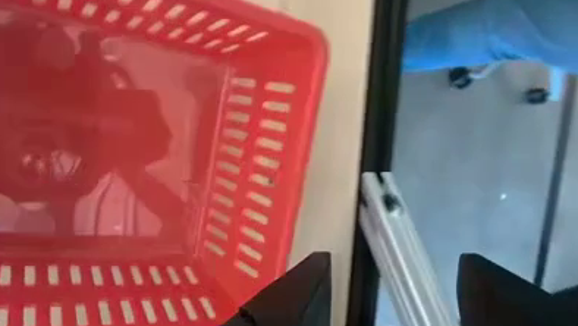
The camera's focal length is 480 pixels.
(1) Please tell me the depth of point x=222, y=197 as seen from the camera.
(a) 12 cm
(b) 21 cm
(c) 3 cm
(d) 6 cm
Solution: b
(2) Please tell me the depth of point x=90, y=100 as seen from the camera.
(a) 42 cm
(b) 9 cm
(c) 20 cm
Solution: c
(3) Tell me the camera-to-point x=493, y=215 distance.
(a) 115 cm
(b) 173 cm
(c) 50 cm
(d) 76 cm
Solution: a
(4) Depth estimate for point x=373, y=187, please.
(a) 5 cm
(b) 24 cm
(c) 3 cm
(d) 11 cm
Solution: b
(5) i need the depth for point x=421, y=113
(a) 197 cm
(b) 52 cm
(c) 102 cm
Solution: c
